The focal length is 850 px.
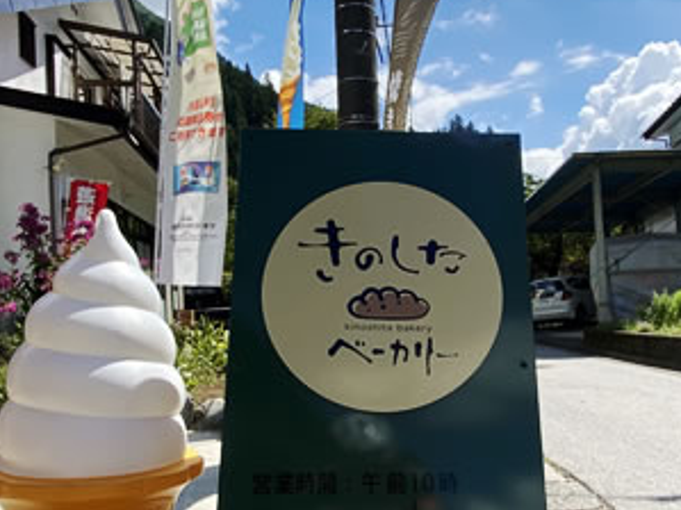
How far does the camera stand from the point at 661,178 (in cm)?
2022

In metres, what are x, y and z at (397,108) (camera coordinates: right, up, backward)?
(0.54, 1.33, -7.76)

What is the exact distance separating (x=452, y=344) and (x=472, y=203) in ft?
1.20

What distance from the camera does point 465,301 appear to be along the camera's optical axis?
2.06 meters

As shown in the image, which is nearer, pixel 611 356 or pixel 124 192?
pixel 611 356

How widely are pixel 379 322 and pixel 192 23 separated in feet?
21.6

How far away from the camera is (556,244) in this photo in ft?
126

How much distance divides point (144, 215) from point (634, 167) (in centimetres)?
1179

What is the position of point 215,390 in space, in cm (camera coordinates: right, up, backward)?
(-126, -140, -873)

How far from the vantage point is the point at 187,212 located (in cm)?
774

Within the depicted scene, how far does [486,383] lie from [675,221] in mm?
24389

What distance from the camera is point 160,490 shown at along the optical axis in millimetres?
2121

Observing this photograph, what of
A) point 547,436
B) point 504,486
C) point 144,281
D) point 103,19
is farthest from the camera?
point 103,19

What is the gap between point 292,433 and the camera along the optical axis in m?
2.00

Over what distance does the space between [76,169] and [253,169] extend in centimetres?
1322

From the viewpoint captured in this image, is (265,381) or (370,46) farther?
(370,46)

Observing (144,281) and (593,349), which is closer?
(144,281)

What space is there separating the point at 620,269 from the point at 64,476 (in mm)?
18384

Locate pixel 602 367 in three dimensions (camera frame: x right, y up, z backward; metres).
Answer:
(4.34, -1.87, -13.59)

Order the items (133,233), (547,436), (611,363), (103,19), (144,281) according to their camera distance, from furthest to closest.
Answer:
1. (133,233)
2. (103,19)
3. (611,363)
4. (547,436)
5. (144,281)

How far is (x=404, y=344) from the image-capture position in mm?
2034

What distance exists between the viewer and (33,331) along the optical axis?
218cm

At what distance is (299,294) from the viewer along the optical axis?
2.07 metres
